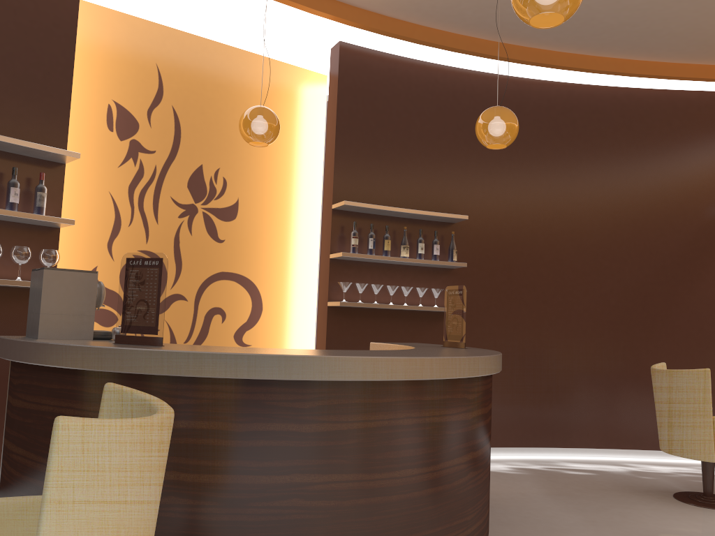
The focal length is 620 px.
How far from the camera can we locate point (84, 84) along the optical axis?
510cm

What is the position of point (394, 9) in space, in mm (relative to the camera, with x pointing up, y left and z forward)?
(2278, -323, 5452)

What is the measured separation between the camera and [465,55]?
604cm

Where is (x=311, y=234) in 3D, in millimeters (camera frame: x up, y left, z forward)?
(343, 463, 6275)

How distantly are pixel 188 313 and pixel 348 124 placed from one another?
7.29ft

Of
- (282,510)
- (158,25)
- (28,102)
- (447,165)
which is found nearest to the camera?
(282,510)

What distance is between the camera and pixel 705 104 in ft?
21.2

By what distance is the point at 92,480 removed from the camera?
4.38ft

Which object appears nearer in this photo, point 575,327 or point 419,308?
point 419,308

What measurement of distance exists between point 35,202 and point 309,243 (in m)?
2.77

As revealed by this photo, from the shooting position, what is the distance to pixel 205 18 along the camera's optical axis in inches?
217

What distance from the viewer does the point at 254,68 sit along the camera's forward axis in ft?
19.7

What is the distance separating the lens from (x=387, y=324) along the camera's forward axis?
5692 mm

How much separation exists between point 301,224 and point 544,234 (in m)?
2.45

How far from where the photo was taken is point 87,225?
5056 mm

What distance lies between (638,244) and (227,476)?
524cm

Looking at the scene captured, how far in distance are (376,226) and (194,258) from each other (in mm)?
1668

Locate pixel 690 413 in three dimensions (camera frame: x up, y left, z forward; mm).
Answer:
(-1061, -2426, 4515)

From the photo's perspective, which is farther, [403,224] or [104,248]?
[403,224]

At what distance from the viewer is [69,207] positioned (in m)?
4.99

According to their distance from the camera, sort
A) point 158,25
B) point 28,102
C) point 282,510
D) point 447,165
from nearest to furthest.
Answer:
1. point 282,510
2. point 28,102
3. point 158,25
4. point 447,165

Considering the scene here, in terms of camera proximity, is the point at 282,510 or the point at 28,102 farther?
the point at 28,102

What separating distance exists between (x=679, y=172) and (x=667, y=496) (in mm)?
3322
